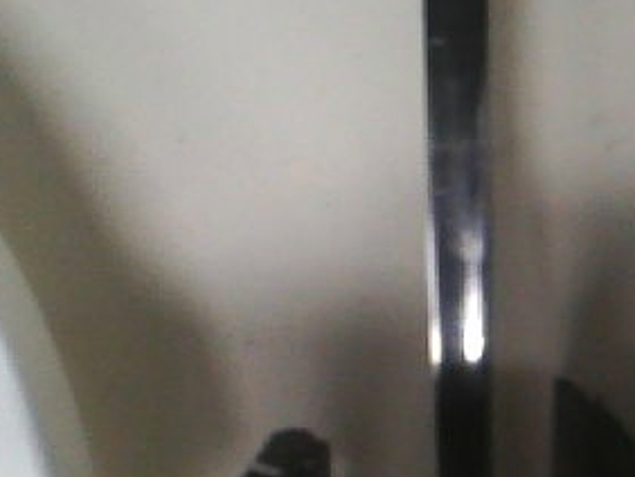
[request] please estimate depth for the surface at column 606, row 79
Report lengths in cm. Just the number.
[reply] 11.6
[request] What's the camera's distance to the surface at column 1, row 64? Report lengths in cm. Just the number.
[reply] 13.8
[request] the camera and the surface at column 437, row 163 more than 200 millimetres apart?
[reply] Nope.
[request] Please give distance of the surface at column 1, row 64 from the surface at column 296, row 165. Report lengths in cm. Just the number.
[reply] 3.8
